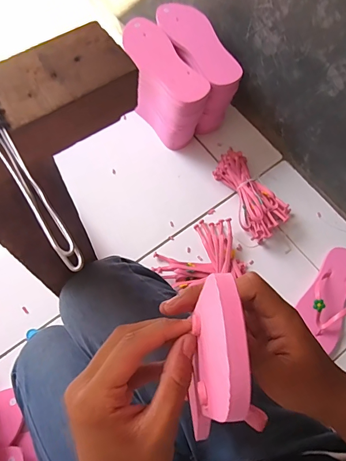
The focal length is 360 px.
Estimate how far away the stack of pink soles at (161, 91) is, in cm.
82.6
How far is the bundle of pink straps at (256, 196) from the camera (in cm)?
81.6
